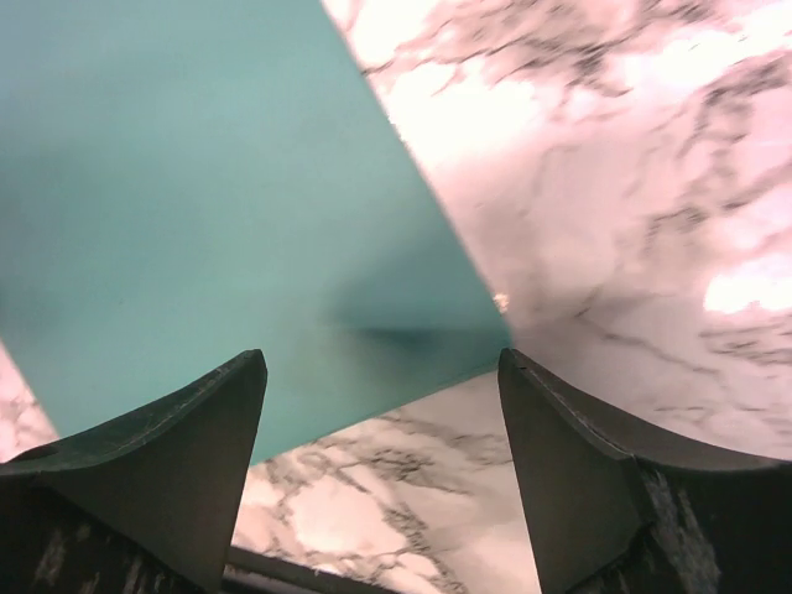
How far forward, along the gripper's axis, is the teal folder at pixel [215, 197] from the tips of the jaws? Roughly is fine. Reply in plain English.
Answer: Close to 7 cm.
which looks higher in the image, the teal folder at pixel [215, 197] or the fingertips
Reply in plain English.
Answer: In the image, the teal folder at pixel [215, 197] appears higher than the fingertips.
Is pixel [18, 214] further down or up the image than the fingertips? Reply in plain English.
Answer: Pixel [18, 214] is further up in the image.
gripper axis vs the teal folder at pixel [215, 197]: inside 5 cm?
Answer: no
